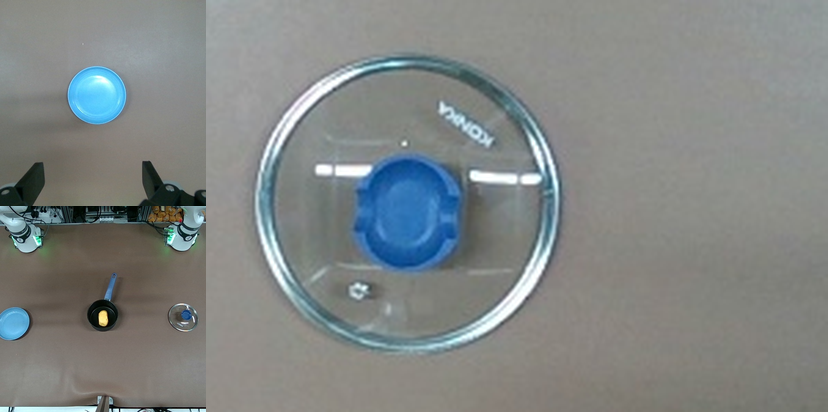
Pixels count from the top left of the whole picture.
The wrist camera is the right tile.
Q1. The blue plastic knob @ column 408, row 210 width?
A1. about 5.5 centimetres

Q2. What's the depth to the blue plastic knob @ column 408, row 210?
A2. about 55.6 centimetres

